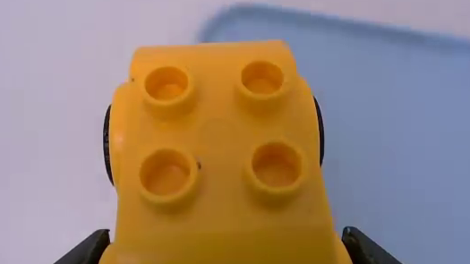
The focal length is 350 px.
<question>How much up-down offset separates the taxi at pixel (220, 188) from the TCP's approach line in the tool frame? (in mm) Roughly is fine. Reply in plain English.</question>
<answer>In gripper coordinates, the vertical delta from the gripper's pointing axis to the taxi at pixel (220, 188) is 30mm up.</answer>
